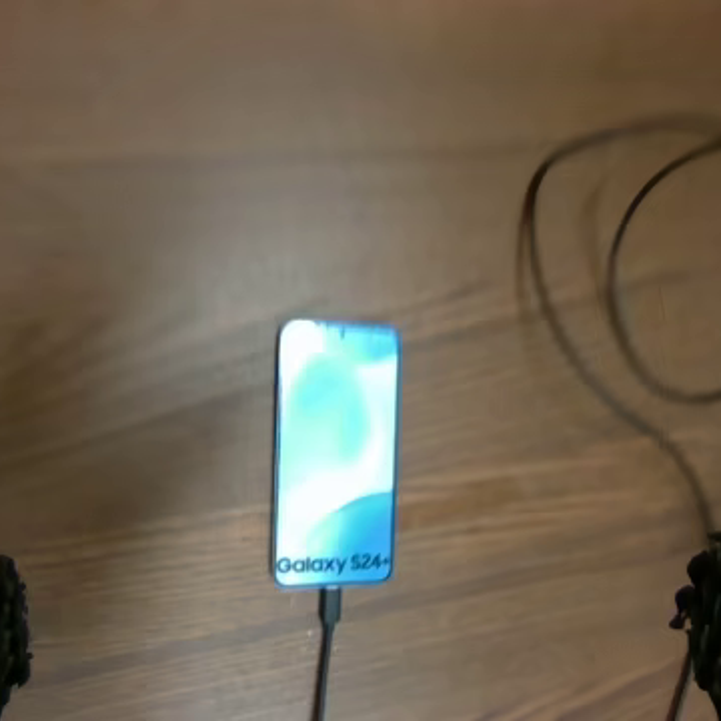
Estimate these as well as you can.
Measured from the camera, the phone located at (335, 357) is 39.6 centimetres away.
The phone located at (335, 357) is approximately 7.5 centimetres in width.
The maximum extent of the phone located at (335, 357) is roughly 16.0 centimetres.
